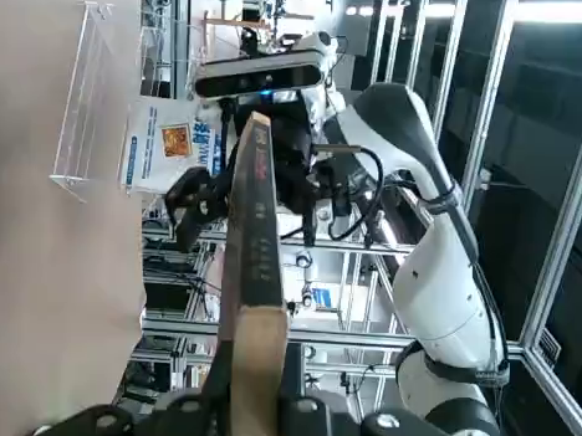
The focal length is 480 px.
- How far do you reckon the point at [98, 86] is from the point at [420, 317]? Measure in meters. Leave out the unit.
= 0.71
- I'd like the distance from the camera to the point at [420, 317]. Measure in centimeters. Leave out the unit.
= 56
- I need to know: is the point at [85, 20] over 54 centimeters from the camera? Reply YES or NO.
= YES.
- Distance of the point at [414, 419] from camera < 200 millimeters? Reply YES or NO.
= YES.
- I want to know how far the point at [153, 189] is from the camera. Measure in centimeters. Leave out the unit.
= 81
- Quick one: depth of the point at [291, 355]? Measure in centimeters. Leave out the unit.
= 14
